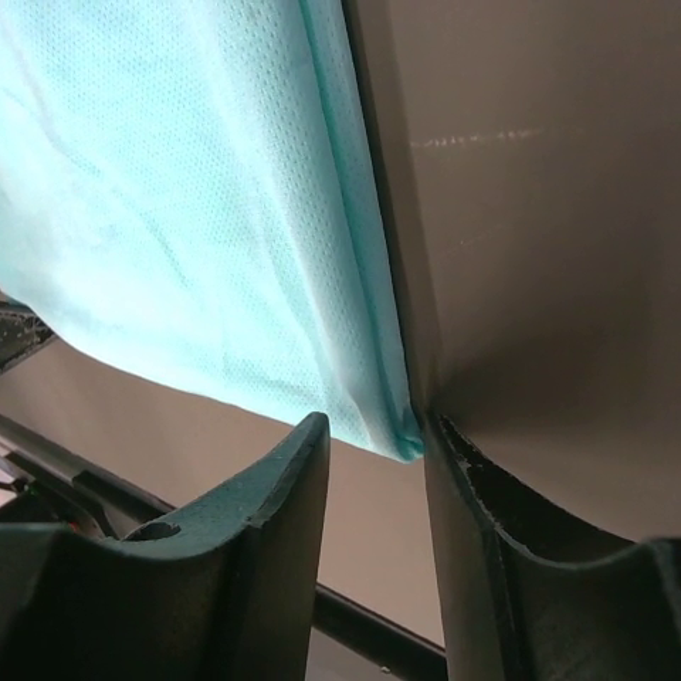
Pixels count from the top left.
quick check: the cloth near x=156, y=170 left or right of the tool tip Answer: left
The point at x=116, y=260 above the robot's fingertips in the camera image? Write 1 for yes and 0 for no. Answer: 1
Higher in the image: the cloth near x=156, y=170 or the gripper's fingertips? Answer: the cloth near x=156, y=170
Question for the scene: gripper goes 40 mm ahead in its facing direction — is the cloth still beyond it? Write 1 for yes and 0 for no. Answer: 1
